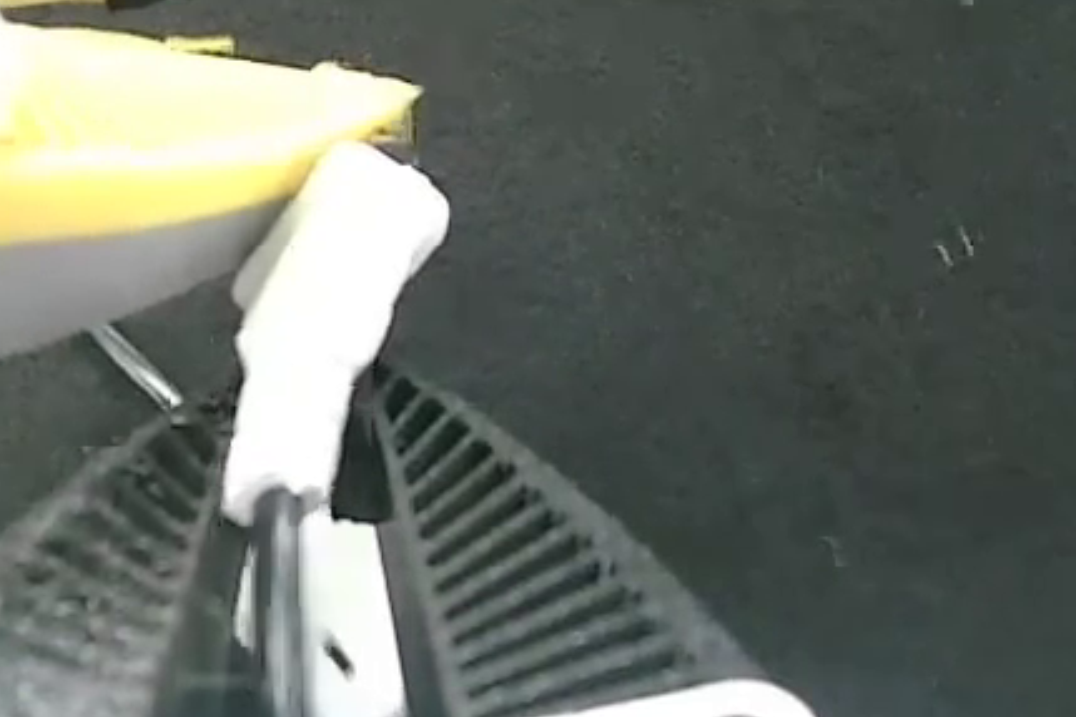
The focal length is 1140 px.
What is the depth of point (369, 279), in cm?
10.7
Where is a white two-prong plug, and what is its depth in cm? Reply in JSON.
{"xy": [337, 272], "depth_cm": 10.6}
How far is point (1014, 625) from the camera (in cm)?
18.0
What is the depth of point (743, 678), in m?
0.08
